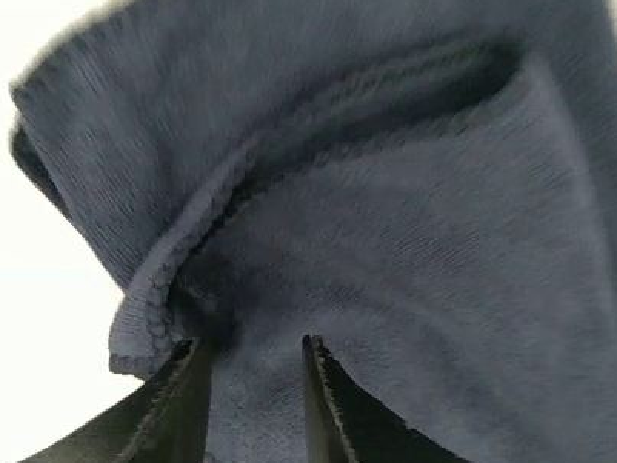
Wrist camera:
Is the navy towel at (362, 134) positioned less than 3 centimetres from the arm's fingertips? Answer yes or no. Answer: No.
